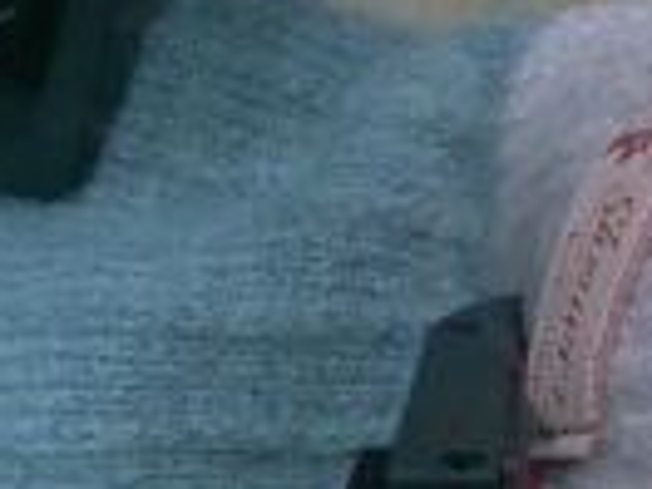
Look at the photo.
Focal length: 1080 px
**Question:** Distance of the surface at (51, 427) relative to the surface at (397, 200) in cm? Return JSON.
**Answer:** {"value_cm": 4.8}

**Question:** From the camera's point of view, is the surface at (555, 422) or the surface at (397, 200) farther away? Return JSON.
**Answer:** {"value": "surface at (397, 200)"}

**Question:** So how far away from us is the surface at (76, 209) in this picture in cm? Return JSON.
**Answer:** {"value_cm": 14.8}

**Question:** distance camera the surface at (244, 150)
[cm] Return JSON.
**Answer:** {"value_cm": 15.1}

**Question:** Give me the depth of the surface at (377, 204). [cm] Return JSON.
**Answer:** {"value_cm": 13.7}

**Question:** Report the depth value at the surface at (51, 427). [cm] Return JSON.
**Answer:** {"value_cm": 12.5}

